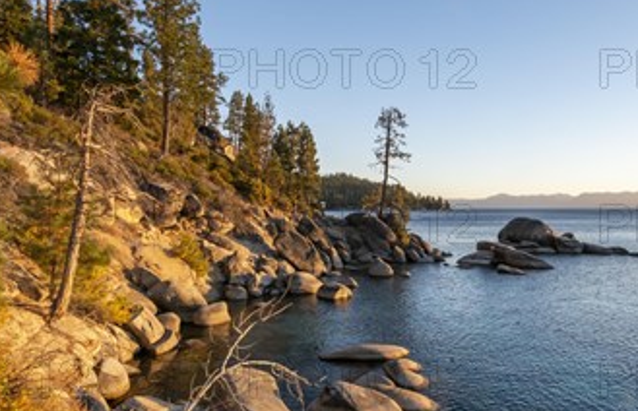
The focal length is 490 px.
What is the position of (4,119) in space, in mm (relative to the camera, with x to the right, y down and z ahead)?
(-16087, -4215, 29920)

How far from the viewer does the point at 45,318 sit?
58.5ft

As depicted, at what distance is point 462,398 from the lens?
54.2 ft

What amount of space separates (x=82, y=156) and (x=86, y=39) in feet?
98.3

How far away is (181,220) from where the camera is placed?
37.2 metres

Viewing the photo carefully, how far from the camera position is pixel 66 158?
20.1 metres

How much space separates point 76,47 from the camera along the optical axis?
43.5 metres

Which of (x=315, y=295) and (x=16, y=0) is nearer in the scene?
(x=315, y=295)

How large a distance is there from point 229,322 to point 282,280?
9701 mm

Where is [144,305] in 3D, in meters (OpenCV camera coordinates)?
(-7.99, 4.87, 24.56)

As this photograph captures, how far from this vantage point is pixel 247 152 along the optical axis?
69.0m

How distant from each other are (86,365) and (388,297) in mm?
22272

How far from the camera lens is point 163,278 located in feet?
93.2

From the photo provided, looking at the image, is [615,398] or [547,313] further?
[547,313]

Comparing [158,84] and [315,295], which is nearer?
[315,295]

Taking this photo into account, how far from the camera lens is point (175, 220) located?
3557 cm

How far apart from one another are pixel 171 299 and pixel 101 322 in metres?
6.51

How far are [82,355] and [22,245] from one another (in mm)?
4757

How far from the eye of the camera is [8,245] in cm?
1899

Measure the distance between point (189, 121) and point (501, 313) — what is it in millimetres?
47020

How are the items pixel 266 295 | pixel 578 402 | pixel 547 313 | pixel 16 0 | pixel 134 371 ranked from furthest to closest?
pixel 16 0 > pixel 266 295 > pixel 547 313 > pixel 134 371 > pixel 578 402

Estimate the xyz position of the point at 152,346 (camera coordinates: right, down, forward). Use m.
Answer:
(-6.73, 5.96, 21.35)

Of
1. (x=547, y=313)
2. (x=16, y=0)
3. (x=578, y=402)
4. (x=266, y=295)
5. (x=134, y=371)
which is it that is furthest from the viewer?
(x=16, y=0)
